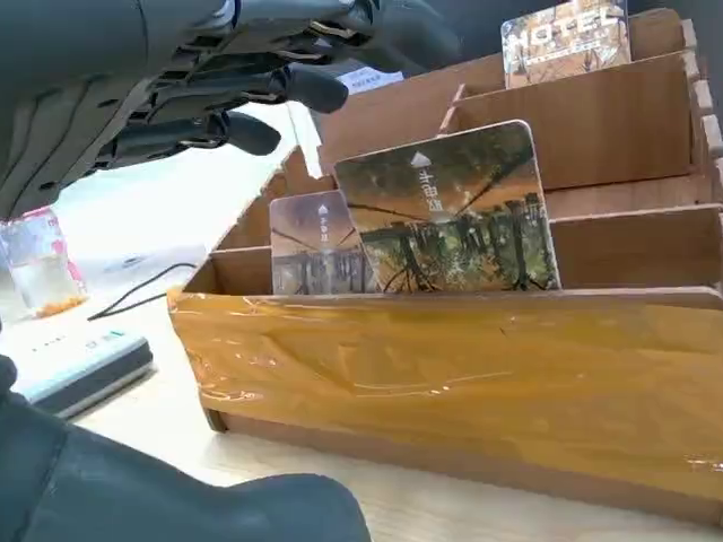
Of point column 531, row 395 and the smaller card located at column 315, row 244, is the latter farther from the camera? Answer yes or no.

Yes.

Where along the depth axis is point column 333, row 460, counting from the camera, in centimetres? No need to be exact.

19 centimetres.

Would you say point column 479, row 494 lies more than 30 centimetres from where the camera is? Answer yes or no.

No.

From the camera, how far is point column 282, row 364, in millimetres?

182 millimetres.

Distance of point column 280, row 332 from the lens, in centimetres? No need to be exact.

18 centimetres.

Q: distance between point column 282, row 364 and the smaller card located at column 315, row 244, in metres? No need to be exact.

0.05 metres.

